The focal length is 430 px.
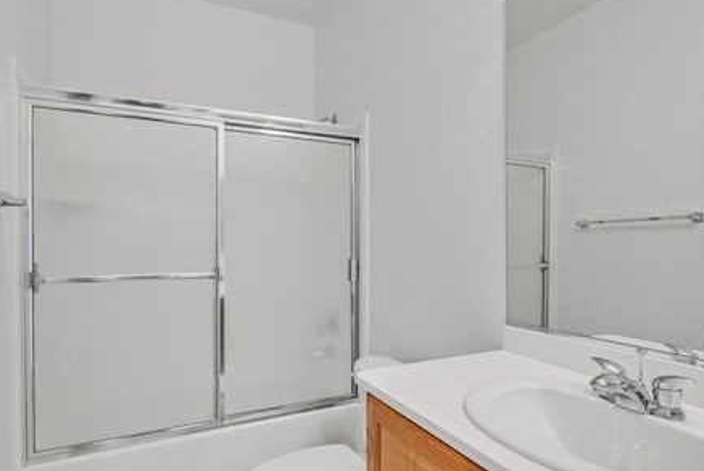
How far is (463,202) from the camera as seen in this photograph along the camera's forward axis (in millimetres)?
1534

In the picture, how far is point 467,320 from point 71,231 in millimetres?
1599

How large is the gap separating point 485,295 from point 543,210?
1.16 ft

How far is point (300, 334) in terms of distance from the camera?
2184 mm

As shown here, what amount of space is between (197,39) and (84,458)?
7.20ft

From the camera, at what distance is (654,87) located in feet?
3.23

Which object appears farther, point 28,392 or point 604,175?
point 28,392

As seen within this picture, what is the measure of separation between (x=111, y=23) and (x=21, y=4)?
28.8 inches

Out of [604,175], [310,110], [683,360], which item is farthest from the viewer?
[310,110]

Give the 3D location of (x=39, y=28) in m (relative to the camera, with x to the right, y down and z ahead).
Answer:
(-1.40, -0.92, 1.92)

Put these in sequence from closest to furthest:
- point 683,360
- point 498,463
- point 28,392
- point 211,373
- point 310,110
point 498,463 < point 683,360 < point 28,392 < point 211,373 < point 310,110

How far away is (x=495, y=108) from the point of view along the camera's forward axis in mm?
1404

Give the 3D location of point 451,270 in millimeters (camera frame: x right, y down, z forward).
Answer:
(370, 131, 1583)

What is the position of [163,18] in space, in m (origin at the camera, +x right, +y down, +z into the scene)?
(-1.06, -1.21, 2.42)

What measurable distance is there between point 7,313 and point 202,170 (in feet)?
3.01

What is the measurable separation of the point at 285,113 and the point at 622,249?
86.3 inches

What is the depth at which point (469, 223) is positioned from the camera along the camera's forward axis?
150 cm

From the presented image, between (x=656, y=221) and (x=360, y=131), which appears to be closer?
(x=656, y=221)

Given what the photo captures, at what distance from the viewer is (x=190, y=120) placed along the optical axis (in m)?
1.95

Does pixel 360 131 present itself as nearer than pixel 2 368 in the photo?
No

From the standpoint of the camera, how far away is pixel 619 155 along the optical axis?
1.05 m

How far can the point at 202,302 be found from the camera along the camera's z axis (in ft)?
6.44

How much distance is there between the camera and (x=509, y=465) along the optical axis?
65 cm
